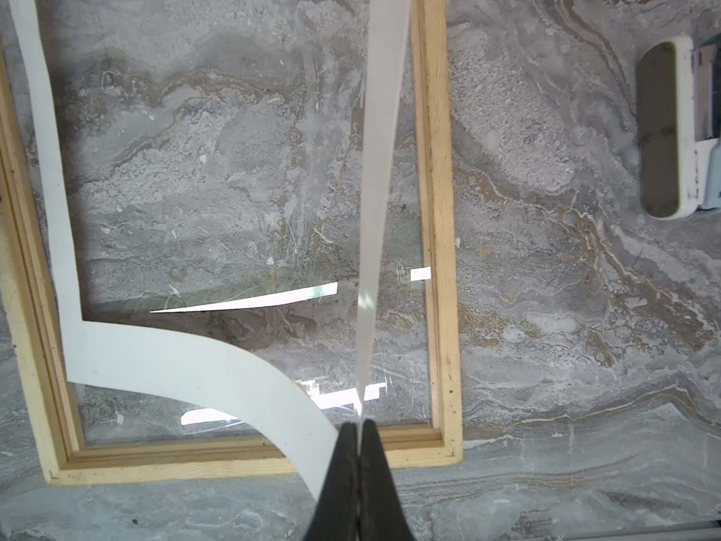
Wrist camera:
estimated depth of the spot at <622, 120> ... 21.4 cm.
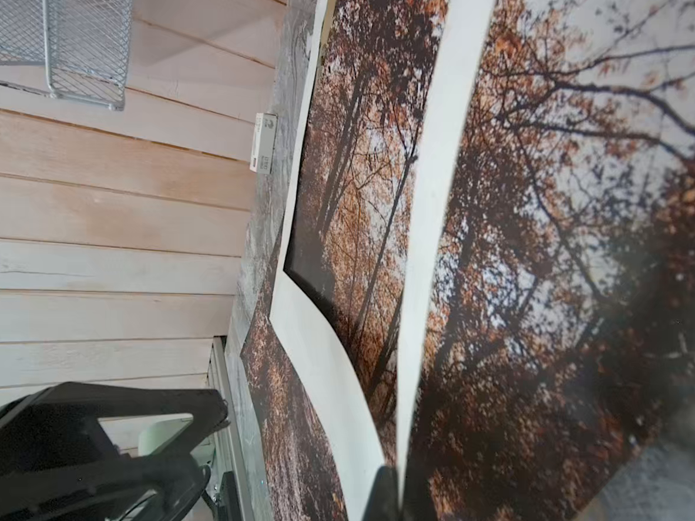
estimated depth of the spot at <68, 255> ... 53.6 cm.
